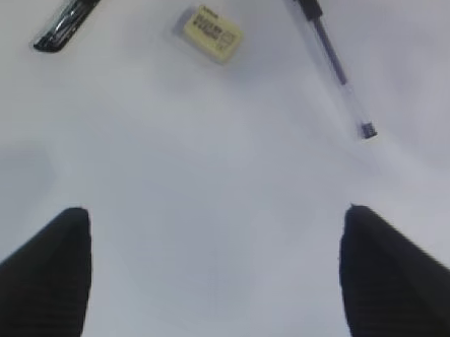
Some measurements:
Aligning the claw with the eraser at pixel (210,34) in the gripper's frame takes 0 cm to the left and 1 cm up.
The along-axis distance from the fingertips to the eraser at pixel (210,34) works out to 19 cm.
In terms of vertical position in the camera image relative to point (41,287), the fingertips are further up.
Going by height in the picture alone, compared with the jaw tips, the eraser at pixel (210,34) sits higher.
